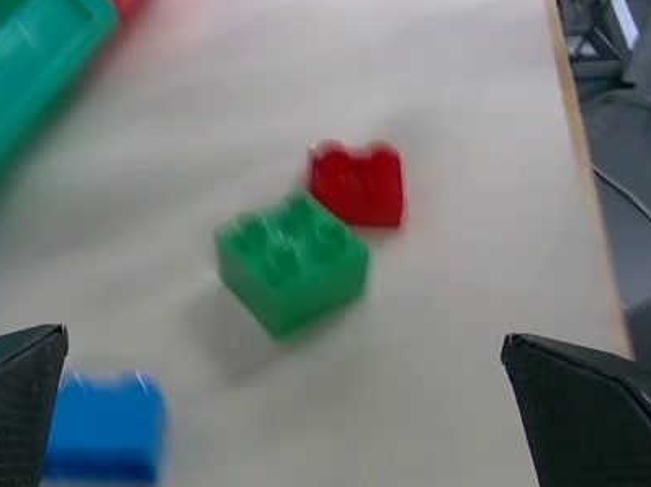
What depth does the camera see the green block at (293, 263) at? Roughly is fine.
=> 18 cm
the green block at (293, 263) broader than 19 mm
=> yes
